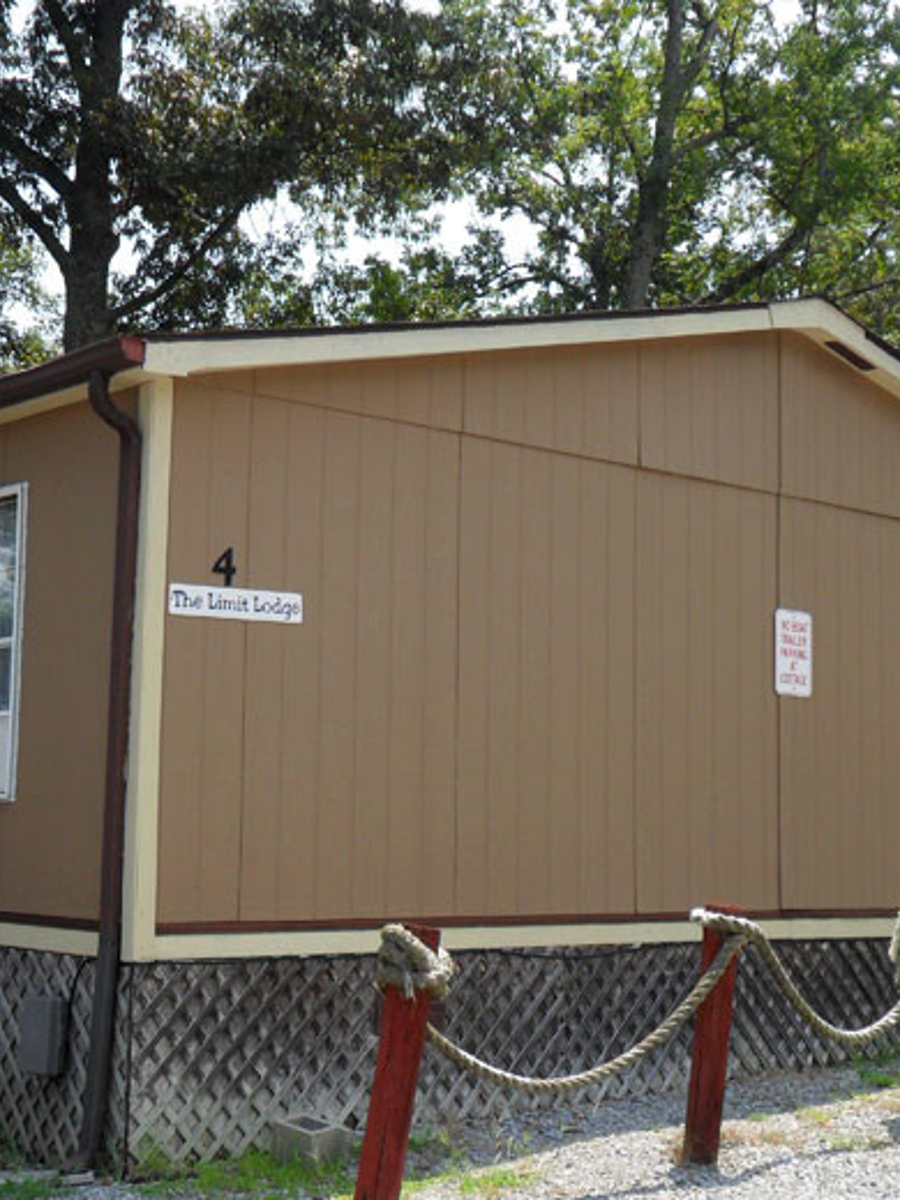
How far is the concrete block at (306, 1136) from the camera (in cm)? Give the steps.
Endpoints: (269, 1136), (353, 1142)
Physical size: about 33.1 cm
Size in the image = sqrt((353 - 269)^2 + (1142 - 1136)^2) = 84 px
Focal length: about 1690 px
Distance = focal length * physical size / size in the image = 1690 * 33.1 / 84 = 665.9 cm
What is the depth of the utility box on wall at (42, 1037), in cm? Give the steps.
Endpoints: (44, 992), (42, 1080)
Physical size: about 34.8 cm
Size in the image = sqrt((44 - 42)^2 + (1080 - 992)^2) = 88 px
Distance = focal length * physical size / size in the image = 1690 * 34.8 / 88 = 668.3 cm
